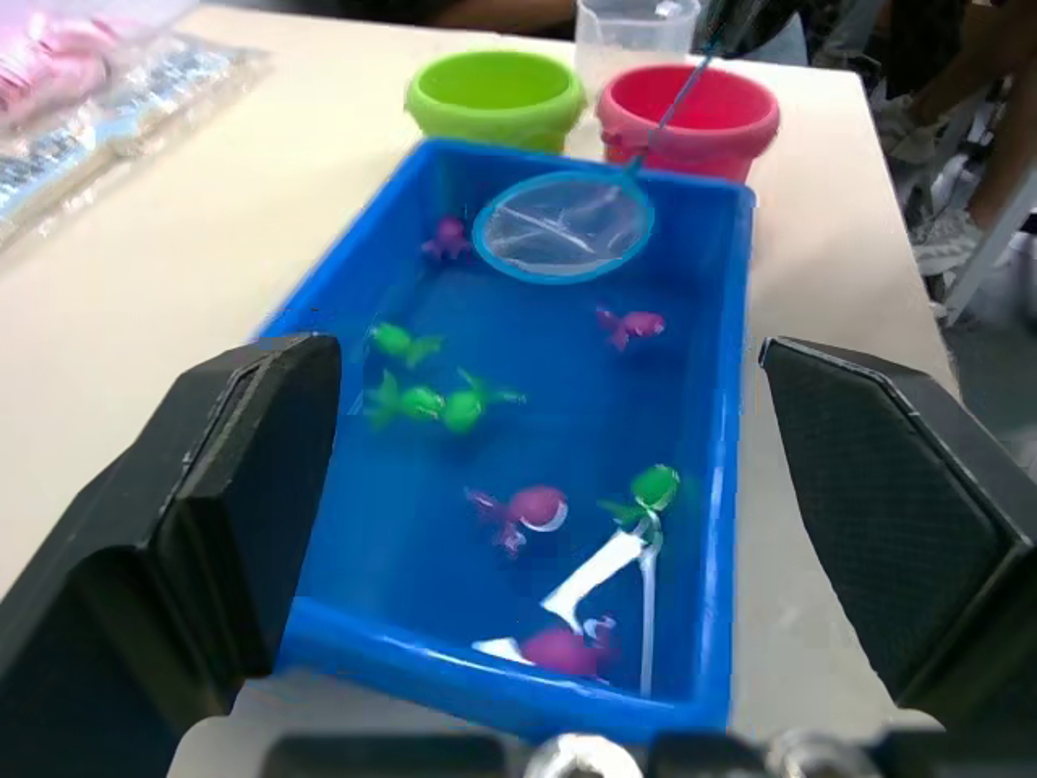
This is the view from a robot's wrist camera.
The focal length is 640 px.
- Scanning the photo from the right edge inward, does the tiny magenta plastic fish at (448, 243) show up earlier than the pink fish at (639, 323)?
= no
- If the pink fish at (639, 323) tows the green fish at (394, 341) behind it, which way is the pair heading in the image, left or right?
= right
